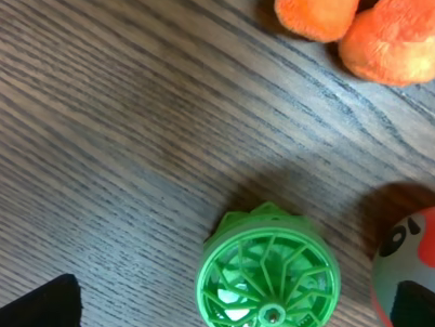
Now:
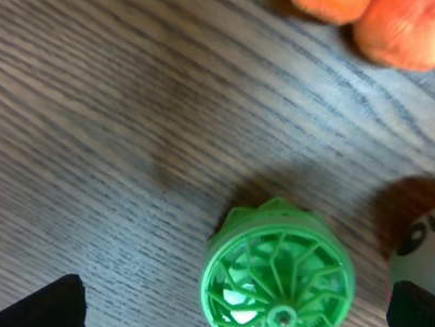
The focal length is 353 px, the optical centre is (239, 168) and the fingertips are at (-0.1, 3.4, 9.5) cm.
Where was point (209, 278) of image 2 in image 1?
[204, 279]
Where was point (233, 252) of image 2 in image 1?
[227, 253]
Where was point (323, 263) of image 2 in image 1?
[310, 264]
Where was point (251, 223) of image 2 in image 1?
[243, 227]
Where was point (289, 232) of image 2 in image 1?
[279, 235]
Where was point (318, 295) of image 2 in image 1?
[306, 293]
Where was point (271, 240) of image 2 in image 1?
[261, 243]
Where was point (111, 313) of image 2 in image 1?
[112, 312]
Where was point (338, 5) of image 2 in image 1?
[321, 26]
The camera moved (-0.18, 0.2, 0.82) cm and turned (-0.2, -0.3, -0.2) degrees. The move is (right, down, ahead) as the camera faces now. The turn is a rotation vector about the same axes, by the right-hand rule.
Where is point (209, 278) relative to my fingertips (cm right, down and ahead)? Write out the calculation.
In image 1: (204, 279)
Lens distortion: small
Without the rotation = (204, 279) rotated by (0.2, 0.3, 0.2) degrees = (206, 277)
Shift in x = 206 - 209 = -3 px, too small to triangulate
Estimated depth: about 11.2 cm
Right of the camera = (x - centre x) * depth / focal length = (209 - 239) * 11.2 / 353 = -1.0 cm
Down from the camera = (y - centre y) * depth / focal length = (278 - 168) * 11.2 / 353 = 3.5 cm
Offset = (right, down, depth) - fingertips = (-1.0, 3.5, 11.2) - (-0.1, 3.4, 9.5) = (-0.9, 0.1, 1.7) cm
Between the fingers? maybe
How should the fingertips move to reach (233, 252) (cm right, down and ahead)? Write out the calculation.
In image 1: (227, 253)
Lens distortion: small
Without the rotation = (227, 253) rotated by (0.2, 0.3, 0.2) degrees = (229, 252)
Shift in x = 229 - 233 = -4 px, too small to triangulate
Estimated depth: about 11.1 cm
Right of the camera = (x - centre x) * depth / focal length = (233 - 239) * 11.1 / 353 = -0.2 cm
Down from the camera = (y - centre y) * depth / focal length = (252 - 168) * 11.1 / 353 = 2.6 cm
Offset = (right, down, depth) - fingertips = (-0.2, 2.6, 11.1) - (-0.1, 3.4, 9.5) = (-0.1, -0.8, 1.6) cm
Between the fingers? no
